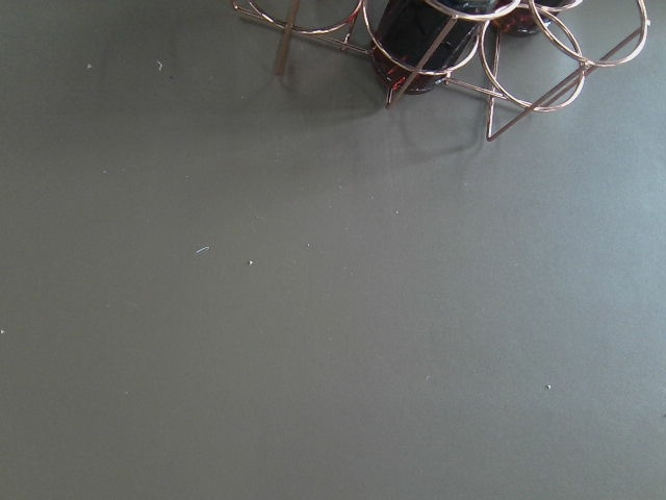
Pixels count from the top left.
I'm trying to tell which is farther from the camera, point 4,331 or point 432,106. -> Point 432,106
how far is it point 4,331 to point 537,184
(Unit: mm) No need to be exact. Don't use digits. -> Four hundred one millimetres
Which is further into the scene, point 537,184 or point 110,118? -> Point 537,184
